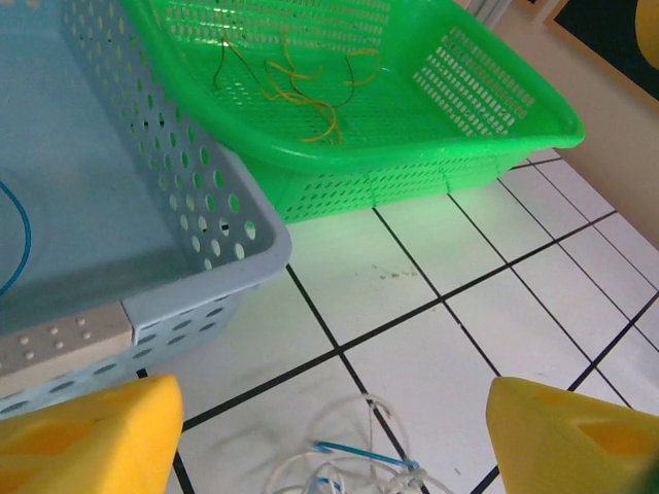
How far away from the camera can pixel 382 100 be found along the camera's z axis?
439mm

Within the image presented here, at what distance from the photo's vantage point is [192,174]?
0.646 feet

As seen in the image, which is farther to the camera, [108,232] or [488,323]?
[488,323]

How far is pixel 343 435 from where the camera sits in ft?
0.675

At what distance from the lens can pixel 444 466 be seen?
217 mm

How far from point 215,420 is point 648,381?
1.158ft

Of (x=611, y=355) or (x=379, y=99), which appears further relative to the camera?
(x=379, y=99)

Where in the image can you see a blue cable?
(29, 237)

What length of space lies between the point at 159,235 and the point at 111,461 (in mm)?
179

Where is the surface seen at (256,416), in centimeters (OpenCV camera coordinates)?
(-3.4, 8.0, 19.4)

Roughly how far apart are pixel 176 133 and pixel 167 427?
15.4 cm

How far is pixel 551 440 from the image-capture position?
7.0cm

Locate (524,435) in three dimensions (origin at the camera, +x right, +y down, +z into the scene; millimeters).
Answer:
(38, 36, 79)

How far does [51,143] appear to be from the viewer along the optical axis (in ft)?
0.780

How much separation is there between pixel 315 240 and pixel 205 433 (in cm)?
14.1

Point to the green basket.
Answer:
[494,113]

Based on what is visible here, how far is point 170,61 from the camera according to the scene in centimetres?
17.2

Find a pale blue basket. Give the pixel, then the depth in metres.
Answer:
[206,206], 0.193 metres

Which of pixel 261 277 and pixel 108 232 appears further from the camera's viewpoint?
pixel 108 232

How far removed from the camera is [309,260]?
267 millimetres
